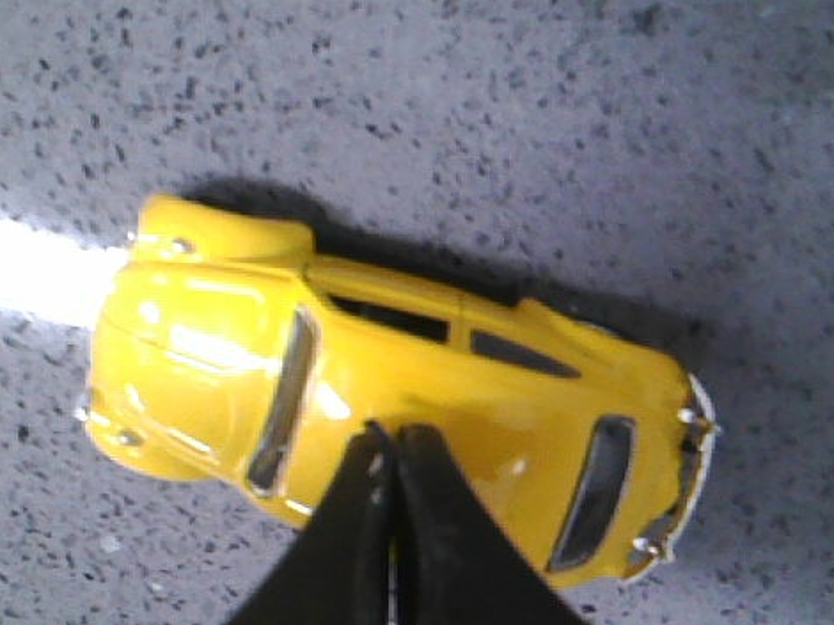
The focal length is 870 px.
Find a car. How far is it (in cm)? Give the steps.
Pixel: (245, 347)
Edges: (102, 309), (694, 504)
Size in pixels = sqrt((694 - 102)^2 + (504 - 309)^2) = 623 px
Real size: about 10.3 cm
Distance = focal length * real size / size in pixels = 870 * 10.3 / 623 = 14.4 cm
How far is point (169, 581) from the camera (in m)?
0.171
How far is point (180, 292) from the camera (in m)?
0.134
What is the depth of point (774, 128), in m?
0.158
